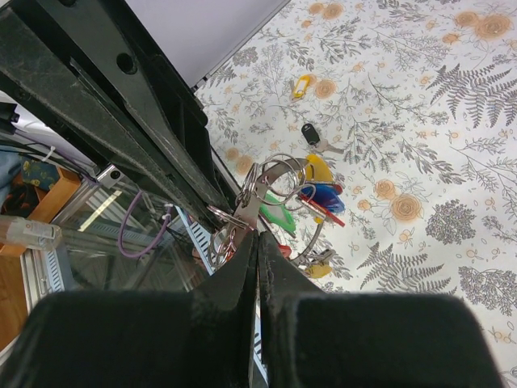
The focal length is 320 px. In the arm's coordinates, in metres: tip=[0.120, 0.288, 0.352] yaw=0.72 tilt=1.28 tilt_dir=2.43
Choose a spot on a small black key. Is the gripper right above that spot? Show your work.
Small black key: pixel (309, 132)
Going straight down, the gripper lands at: (371, 292)
Gap right in the picture ~ -0.068 m
Gap up in the picture ~ 0.270 m
Picture right, in the arm's axes = (cos(yaw), sin(yaw)) = (cos(0.72), sin(0.72)) = (0.752, 0.659)
Picture up, in the arm's axes = (-sin(yaw), cos(yaw)) = (-0.659, 0.752)
Move = gap right * picture right + gap up * picture up = -0.068 * (0.752, 0.659) + 0.270 * (-0.659, 0.752) = (-0.229, 0.158) m
New position = tip + move = (0.120, 0.288) + (-0.229, 0.158) = (-0.109, 0.446) m
Length of the move = sqrt((-0.229)**2 + 0.158**2) = 0.278 m
Lined up (within 0.02 m)? 0.278 >= 0.02, so no
